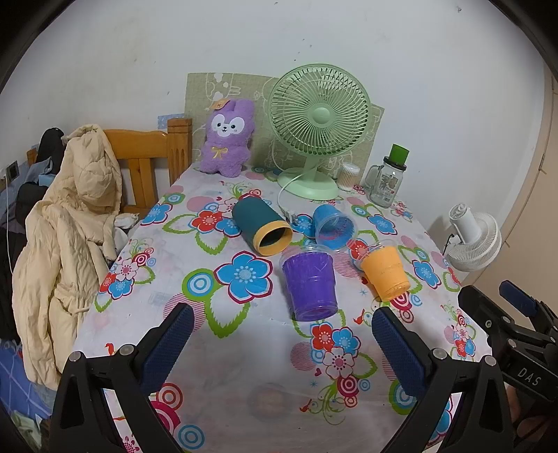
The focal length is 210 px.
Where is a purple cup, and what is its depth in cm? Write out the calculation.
Position in the image: (307, 266)
Edge pixels: (302, 246), (320, 319)
Size in the image = sqrt((320 - 302)**2 + (319 - 246)**2) = 75 px
Actual size ~ 9.5 cm
Depth = focal length * actual size / size in the image = 210 * 9.5 / 75 = 26.6 cm
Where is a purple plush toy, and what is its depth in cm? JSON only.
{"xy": [229, 128], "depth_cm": 48.9}
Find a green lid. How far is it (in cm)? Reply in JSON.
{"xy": [398, 154], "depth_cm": 49.5}
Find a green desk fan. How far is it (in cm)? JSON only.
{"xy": [318, 107], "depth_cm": 35.4}
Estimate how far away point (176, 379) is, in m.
0.176
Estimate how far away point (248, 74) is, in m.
0.458
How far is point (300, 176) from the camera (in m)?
0.539
